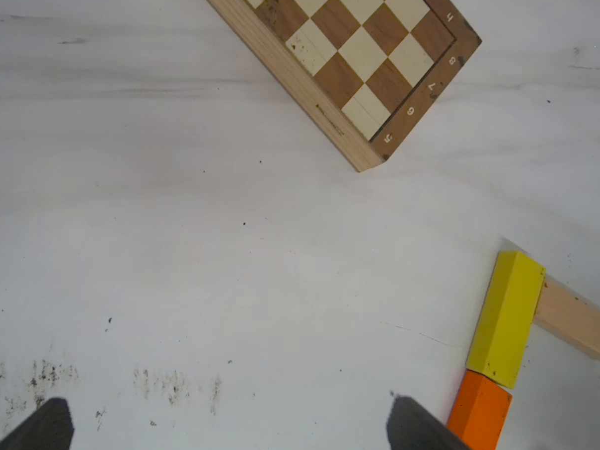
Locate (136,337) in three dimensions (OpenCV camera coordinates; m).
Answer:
(-0.095, 0.062, 0.180)

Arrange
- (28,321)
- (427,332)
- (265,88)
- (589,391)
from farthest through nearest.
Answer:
(589,391), (427,332), (265,88), (28,321)

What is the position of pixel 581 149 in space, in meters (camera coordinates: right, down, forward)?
(0.237, -0.061, 0.348)

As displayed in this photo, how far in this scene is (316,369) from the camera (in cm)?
22.5

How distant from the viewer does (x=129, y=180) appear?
0.613ft

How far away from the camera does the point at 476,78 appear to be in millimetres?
308

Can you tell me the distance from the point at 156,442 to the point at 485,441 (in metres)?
0.218

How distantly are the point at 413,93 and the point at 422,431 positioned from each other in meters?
0.203

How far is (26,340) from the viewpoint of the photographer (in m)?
0.156

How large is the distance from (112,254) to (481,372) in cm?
25.8

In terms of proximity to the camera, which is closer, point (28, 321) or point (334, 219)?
point (28, 321)

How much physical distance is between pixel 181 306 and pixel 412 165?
0.194m

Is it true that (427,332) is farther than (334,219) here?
Yes

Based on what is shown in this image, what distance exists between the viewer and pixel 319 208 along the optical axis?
238 millimetres

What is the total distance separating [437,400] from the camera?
0.856 feet

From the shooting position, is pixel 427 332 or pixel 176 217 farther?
pixel 427 332

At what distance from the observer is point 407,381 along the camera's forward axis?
9.93 inches

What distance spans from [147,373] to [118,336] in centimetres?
2.6

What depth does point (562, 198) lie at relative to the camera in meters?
0.332

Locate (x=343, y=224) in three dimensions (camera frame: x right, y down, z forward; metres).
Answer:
(0.028, 0.000, 0.244)

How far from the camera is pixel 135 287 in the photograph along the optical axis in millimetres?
182

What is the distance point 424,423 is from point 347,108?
17.2cm

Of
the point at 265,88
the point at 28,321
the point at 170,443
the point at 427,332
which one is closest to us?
the point at 28,321
